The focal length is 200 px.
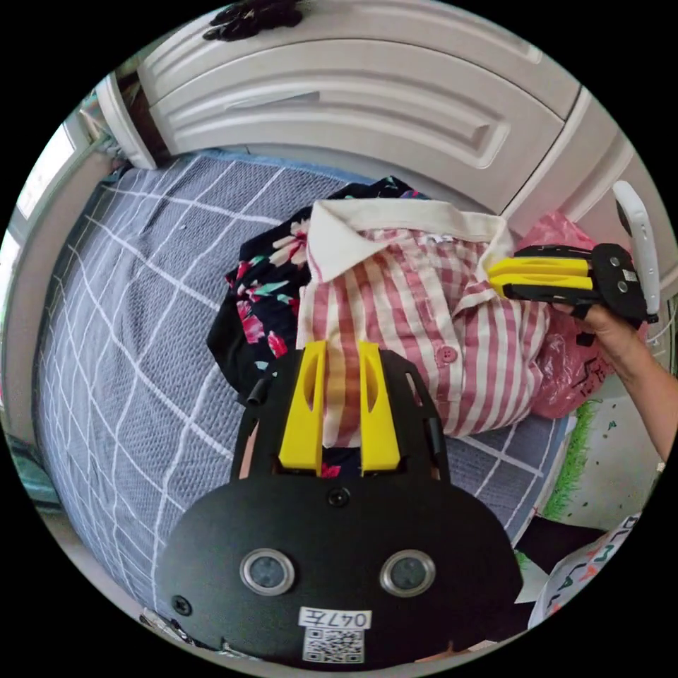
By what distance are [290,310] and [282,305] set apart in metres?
0.01

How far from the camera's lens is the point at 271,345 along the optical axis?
0.21 m

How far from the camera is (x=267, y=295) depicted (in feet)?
0.70

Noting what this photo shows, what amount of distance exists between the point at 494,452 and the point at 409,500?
0.34m

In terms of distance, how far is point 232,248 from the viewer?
0.29m

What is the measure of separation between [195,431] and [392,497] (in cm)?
30.5

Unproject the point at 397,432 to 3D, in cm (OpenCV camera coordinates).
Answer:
(2.2, 3.4, 7.1)

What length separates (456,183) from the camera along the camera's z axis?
234 mm

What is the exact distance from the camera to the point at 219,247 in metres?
0.29

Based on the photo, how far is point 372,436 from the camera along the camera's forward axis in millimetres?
70

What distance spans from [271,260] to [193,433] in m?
0.27

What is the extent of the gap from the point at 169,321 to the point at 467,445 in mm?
531

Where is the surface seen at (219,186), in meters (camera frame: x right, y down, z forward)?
(-0.283, -0.365, 0.318)

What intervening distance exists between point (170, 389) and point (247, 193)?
1.325ft

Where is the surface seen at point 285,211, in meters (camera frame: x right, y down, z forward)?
(-0.099, -0.237, 0.300)

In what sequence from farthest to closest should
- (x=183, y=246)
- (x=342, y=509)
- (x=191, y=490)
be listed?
(x=183, y=246)
(x=191, y=490)
(x=342, y=509)

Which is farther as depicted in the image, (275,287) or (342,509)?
(275,287)

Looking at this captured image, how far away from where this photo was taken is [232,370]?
20.8 centimetres

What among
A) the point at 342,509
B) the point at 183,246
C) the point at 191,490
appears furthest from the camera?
the point at 183,246

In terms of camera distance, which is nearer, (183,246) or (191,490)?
(191,490)

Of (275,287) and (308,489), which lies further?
(275,287)

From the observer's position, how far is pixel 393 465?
61mm

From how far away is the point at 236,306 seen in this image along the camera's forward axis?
0.23 meters
